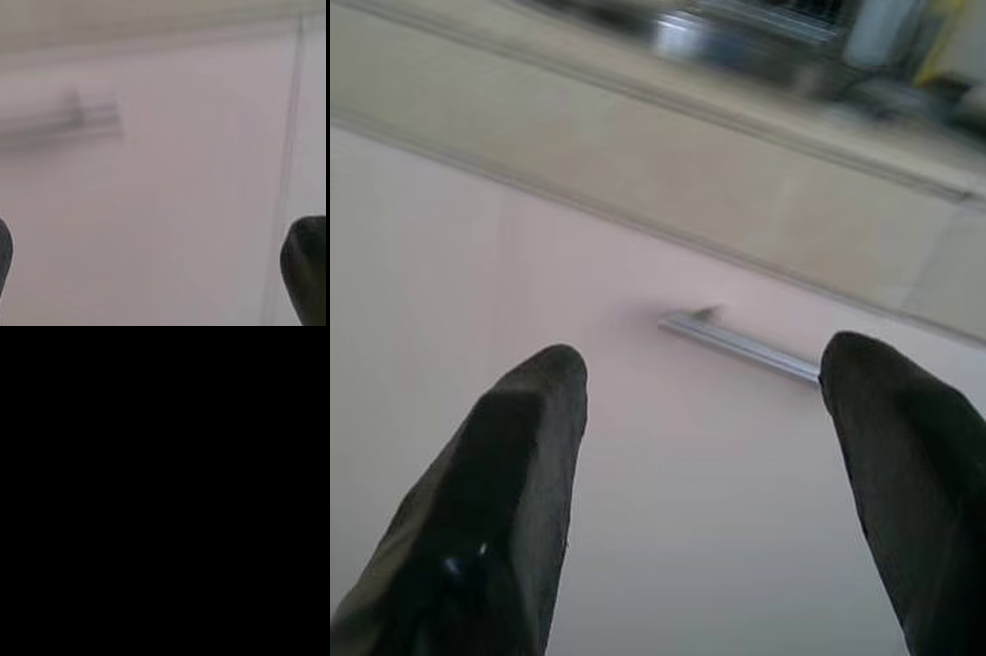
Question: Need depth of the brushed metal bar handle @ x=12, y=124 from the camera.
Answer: 14.3 inches.

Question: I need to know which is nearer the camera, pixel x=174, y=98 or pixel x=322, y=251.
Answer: Pixel x=322, y=251.

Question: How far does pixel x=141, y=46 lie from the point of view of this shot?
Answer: 13.5 inches.

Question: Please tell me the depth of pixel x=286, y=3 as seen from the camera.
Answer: 13.4 inches.

